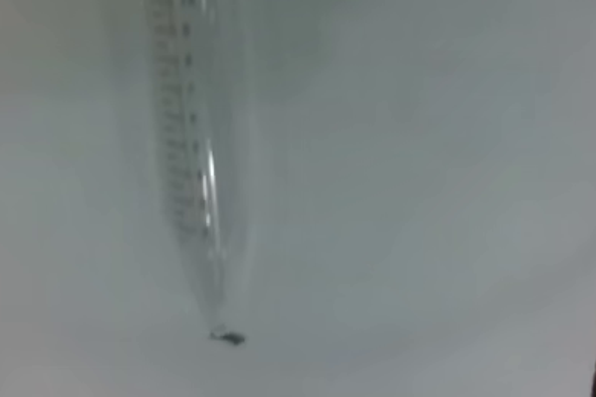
[request] How far would my fingertips travel in a straight line to get to the test tube at <187, 40> (inches)?
[reply] 3.8 in
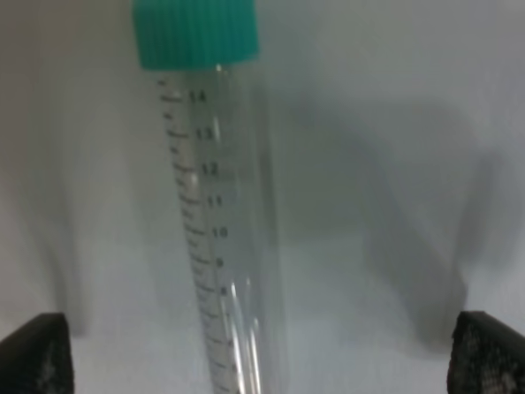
[request] How far would my fingertips travel in a straight line to get to the teal cap at <195, 33> (inches)?
[reply] 2.6 in
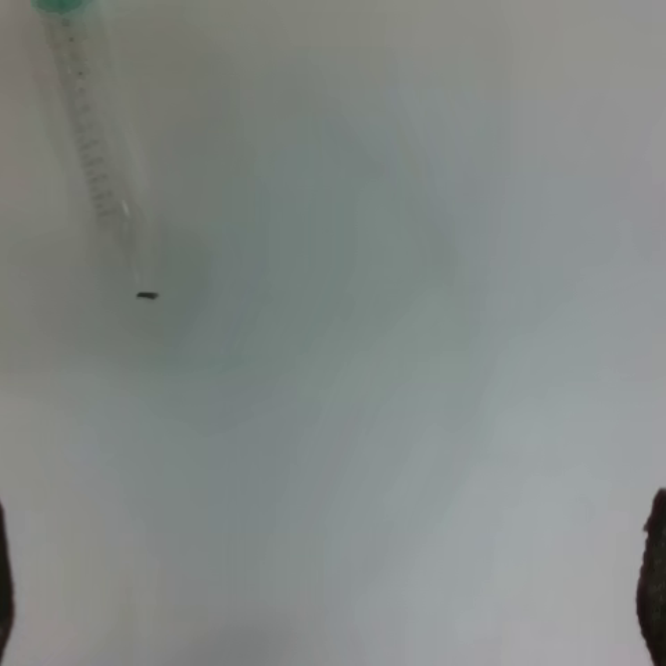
[request] How far would my fingertips travel in a straight line to get to the tube at <92, 132> (inches)?
[reply] 9.8 in
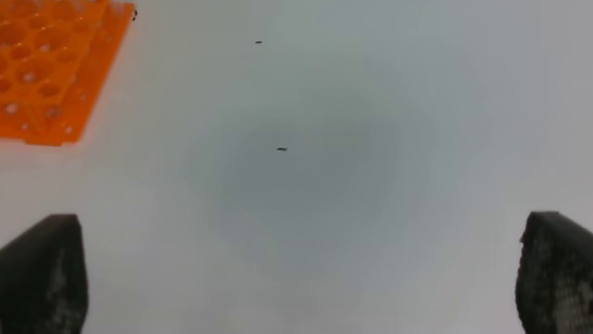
[request] How far would my fingertips travel in a straight line to get to the rack at <29, 68> (inches)?
[reply] 15.6 in
